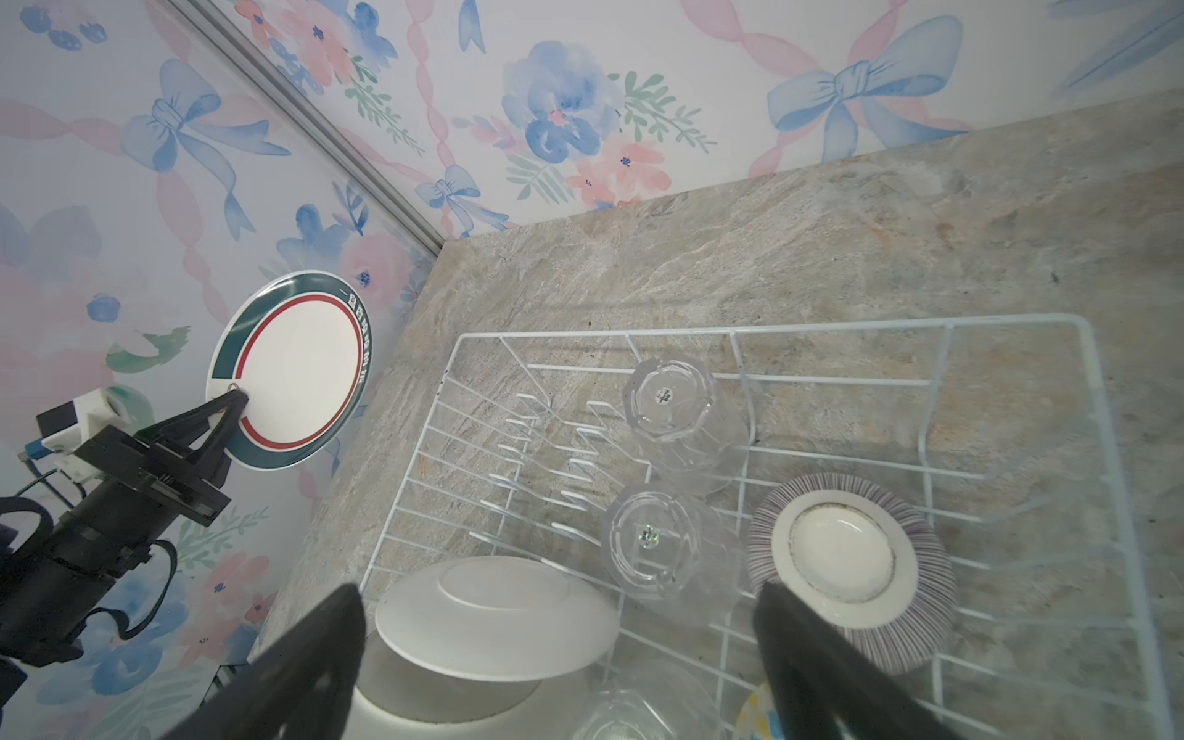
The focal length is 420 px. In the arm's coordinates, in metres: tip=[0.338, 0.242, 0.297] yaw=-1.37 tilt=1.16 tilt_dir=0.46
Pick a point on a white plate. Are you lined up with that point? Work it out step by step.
White plate: pixel (293, 345)
Spot straight below the gripper: (757, 657)
Offset right in the picture ≈ -0.332 m
Offset up in the picture ≈ 0.247 m
Picture right, in the arm's axes = (cos(yaw), sin(yaw)) = (cos(-1.37), sin(-1.37)) = (0.199, -0.980)
Picture up, in the arm's axes = (-sin(yaw), cos(yaw)) = (0.980, 0.199)
Move = offset right · picture right + offset up · picture up = -0.332 · (0.199, -0.980) + 0.247 · (0.980, 0.199) = (0.176, 0.375) m
Goal = tip + move = (0.338, 0.242) + (0.176, 0.375) = (0.514, 0.617) m
Length of the move = √(0.176² + 0.375²) = 0.414 m
Lined up (within 0.02 m)? 0.414 ≥ 0.02, so no
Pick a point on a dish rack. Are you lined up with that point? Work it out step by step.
Dish rack: pixel (959, 409)
Spot straight below the gripper: (757, 657)
Offset right in the picture ≈ 0.174 m
Offset up in the picture ≈ 0.134 m
Picture right, in the arm's axes = (cos(yaw), sin(yaw)) = (cos(-1.37), sin(-1.37)) = (0.199, -0.980)
Picture up, in the arm's axes = (-sin(yaw), cos(yaw)) = (0.980, 0.199)
Move = offset right · picture right + offset up · picture up = 0.174 · (0.199, -0.980) + 0.134 · (0.980, 0.199) = (0.166, -0.144) m
Goal = tip + move = (0.338, 0.242) + (0.166, -0.144) = (0.504, 0.098) m
Length of the move = √(0.166² + (-0.144)²) = 0.220 m
Lined up (within 0.02 m)? 0.220 ≥ 0.02, so no
